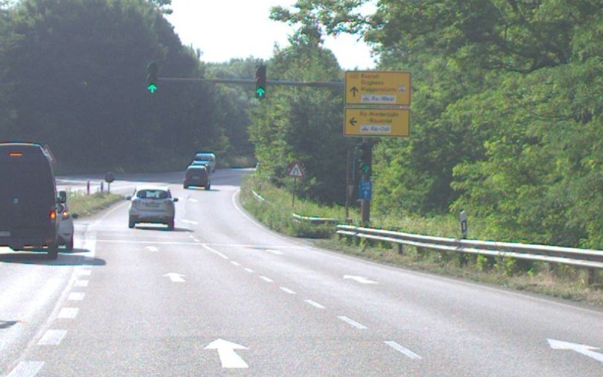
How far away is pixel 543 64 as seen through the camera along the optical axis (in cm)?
6386

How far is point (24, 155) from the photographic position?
2462 inches

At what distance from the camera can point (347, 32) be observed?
67.1 metres

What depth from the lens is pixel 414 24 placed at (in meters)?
62.7

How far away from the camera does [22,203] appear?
6228 cm

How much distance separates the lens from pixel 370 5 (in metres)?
65.7
